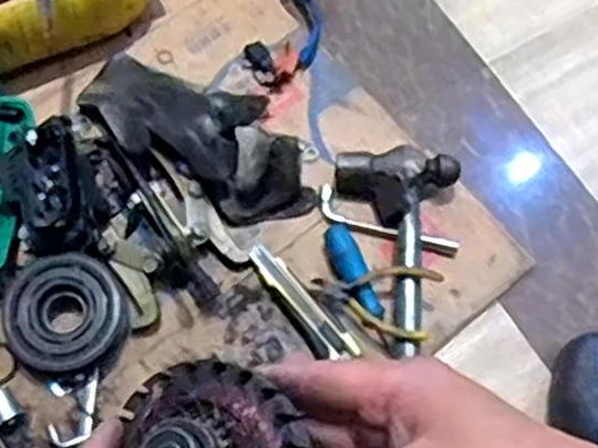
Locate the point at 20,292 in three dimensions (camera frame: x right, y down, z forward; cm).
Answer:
(-25.9, 6.3, 75.4)

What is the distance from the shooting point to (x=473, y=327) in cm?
81.7

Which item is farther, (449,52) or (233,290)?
(449,52)

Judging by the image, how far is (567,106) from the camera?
918 millimetres

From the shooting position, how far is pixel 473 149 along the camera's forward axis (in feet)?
2.926

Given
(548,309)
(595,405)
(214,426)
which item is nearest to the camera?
(214,426)

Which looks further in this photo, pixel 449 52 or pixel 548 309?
pixel 449 52

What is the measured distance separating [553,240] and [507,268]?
0.059 metres

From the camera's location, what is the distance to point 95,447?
299mm

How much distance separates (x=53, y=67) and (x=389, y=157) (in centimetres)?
38.2

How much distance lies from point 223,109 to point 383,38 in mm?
208

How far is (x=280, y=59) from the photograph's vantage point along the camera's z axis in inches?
35.24

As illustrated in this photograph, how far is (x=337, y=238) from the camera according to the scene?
81.0cm

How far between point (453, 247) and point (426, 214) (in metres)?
0.046

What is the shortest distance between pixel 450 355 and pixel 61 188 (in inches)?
15.99

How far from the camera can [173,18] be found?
3.044 ft

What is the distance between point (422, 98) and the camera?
3.005 ft

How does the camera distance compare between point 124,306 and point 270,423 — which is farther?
point 124,306

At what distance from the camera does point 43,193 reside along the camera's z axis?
0.760 meters

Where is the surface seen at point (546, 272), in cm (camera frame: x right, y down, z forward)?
(24.8, 4.9, 84.6)

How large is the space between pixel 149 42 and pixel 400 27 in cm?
28.0

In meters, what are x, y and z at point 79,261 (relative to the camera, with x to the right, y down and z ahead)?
(-0.205, 0.035, 0.762)

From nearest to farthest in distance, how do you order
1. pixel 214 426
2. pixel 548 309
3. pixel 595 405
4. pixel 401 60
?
pixel 214 426 < pixel 595 405 < pixel 548 309 < pixel 401 60
